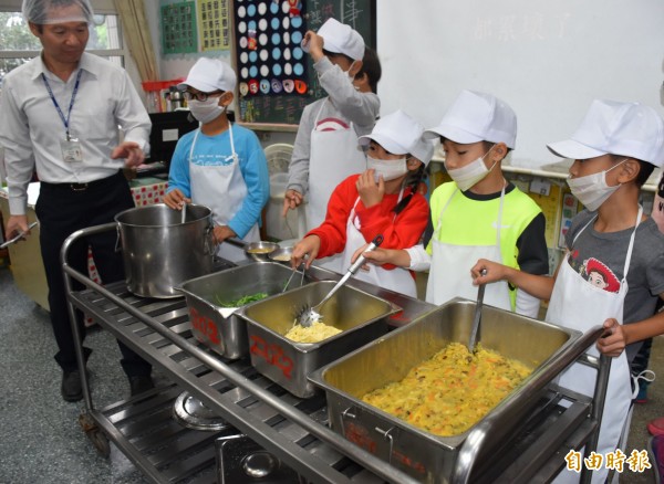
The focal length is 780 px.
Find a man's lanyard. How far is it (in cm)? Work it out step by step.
Location: (71, 102)
Edge pixels: (68, 140), (79, 70)
Size in the image = sqrt((79 - 68)**2 + (140 - 70)**2) = 71 px
Physical size ~ 25.3 cm
Depth = focal length * physical size / size in the image = 780 * 25.3 / 71 = 277.9 cm
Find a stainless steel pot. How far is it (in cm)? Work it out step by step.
Location: (165, 248)
Edge pixels: (124, 266), (213, 225)
Size in the image = sqrt((213 - 124)**2 + (266 - 225)**2) = 98 px
Physical size ~ 27.9 cm
Depth = focal length * physical size / size in the image = 780 * 27.9 / 98 = 222.1 cm
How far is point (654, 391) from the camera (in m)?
3.116
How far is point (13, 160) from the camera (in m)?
2.855
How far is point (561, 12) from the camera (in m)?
3.021
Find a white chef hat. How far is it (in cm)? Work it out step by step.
Location: (477, 121)
Edge pixels: (425, 132), (516, 119)
Size in the image = sqrt((516 - 425)**2 + (132 - 119)**2) = 92 px
Physical size ~ 25.5 cm
Depth = focal length * physical size / size in the image = 780 * 25.5 / 92 = 216.2 cm
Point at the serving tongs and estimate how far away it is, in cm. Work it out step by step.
Location: (352, 270)
Edge pixels: (300, 325), (382, 235)
Size in the image = sqrt((382 - 300)**2 + (325 - 235)**2) = 122 px
Physical size ~ 31.8 cm
Depth = focal length * physical size / size in the image = 780 * 31.8 / 122 = 203.3 cm
